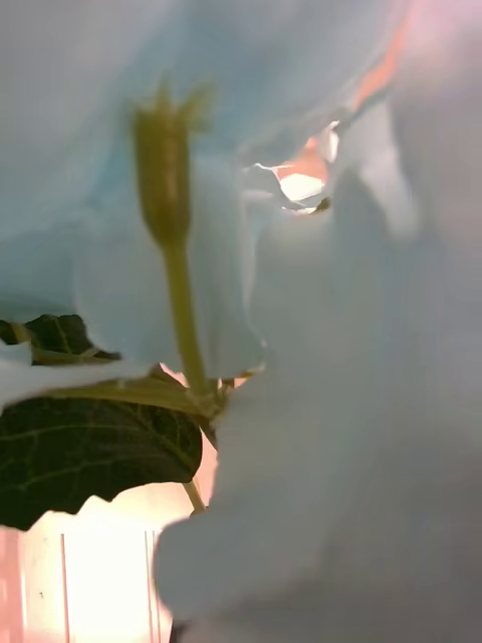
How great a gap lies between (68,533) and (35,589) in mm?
36

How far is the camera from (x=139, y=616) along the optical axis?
213 millimetres

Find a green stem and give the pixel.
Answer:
[180,292]

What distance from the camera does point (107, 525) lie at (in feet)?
0.705

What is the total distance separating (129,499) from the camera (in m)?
0.213

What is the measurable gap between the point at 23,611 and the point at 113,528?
0.224 feet

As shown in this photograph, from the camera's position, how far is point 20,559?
21.6 cm

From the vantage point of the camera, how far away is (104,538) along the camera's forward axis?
0.705ft

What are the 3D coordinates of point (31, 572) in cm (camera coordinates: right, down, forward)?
(-11.5, 13.9, 21.6)

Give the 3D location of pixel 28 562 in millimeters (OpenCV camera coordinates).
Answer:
(-117, 134, 216)

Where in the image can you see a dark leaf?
(95, 452)

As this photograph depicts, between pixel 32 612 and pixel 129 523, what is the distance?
0.242 ft

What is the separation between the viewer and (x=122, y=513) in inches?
8.44

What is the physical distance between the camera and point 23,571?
8.50 inches

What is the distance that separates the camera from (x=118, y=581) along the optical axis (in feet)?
0.702
